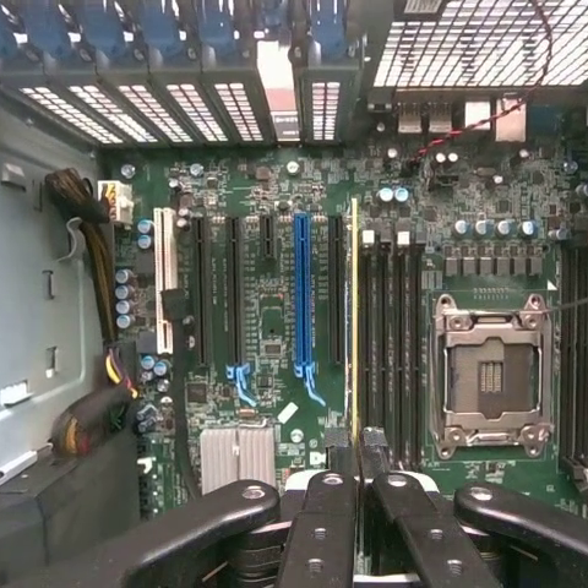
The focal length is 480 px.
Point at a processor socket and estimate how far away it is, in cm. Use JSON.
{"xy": [491, 375], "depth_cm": 29.9}
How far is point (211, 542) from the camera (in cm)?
8.8
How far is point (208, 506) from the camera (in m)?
0.10
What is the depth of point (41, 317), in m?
0.23
